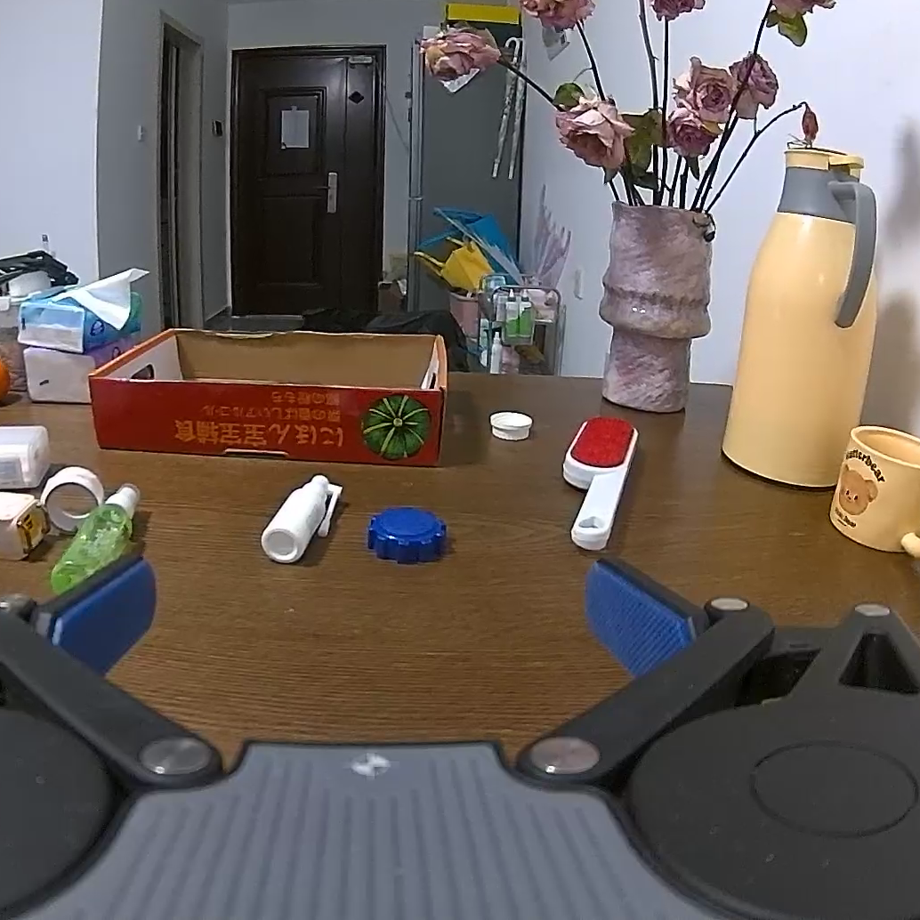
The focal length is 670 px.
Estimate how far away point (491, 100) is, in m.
3.01
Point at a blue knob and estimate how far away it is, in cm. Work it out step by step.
Location: (403, 532)
Edge pixels: (367, 535), (446, 535)
Size in the image = 446 - 367 = 79 px
Physical size ≈ 5.2 cm
Depth = focal length × physical size / size in the image = 670 × 5.2 / 79 = 44.1 cm
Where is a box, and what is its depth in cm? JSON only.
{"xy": [190, 391], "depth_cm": 57.3}
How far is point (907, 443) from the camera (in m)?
0.44
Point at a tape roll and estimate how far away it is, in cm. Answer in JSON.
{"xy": [71, 492], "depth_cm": 44.1}
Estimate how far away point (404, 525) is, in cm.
44.5
